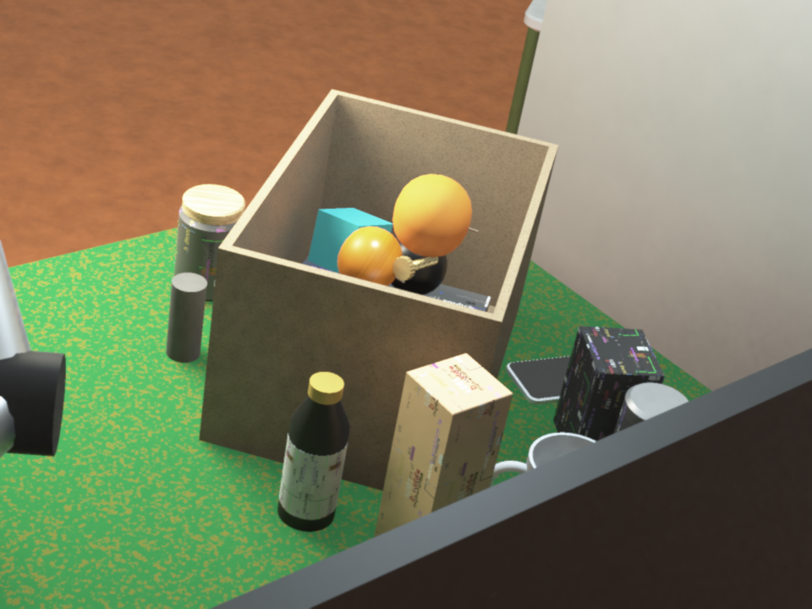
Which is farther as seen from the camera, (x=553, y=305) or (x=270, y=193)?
(x=553, y=305)

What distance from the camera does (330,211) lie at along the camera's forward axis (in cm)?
149.4

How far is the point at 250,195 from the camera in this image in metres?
3.14

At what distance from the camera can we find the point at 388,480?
122.9 cm

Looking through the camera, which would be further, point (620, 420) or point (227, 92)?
point (227, 92)

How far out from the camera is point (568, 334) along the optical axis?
1630 mm

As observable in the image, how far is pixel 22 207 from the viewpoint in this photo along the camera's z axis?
2.94 meters

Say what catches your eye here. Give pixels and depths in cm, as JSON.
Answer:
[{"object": "box", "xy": [603, 379], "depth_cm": 135.8}, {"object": "bolt", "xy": [408, 266], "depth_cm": 138.9}]

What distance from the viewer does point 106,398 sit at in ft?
4.58

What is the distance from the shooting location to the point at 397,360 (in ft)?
4.15

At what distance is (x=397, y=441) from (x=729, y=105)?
75.6 cm

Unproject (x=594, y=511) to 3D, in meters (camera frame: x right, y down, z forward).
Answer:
(0.092, 0.101, 0.686)

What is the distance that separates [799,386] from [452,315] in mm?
494

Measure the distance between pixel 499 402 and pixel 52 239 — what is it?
1.89m

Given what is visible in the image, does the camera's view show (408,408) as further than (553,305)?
No

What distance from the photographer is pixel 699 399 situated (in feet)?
2.42

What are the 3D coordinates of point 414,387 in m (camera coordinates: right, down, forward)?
(0.007, 0.069, 1.165)

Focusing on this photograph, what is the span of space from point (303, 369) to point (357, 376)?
0.169 feet
